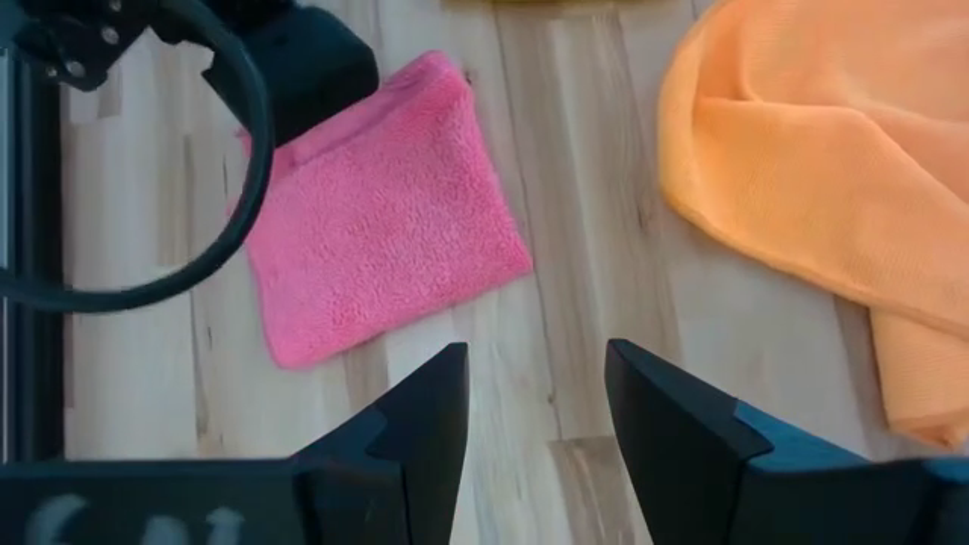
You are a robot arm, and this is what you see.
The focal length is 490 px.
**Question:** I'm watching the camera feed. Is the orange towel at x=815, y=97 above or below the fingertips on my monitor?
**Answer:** In the photo, the orange towel at x=815, y=97 is above the fingertips.

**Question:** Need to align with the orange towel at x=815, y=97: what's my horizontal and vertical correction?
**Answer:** You'd go 176 mm right and 58 mm up.

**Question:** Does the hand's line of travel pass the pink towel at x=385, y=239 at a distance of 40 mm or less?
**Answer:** nope

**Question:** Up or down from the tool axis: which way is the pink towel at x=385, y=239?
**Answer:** Move the gripper down.

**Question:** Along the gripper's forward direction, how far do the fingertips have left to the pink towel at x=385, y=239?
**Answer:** Close to 204 mm.

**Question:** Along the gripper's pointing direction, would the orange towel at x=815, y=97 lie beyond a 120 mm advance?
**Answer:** yep

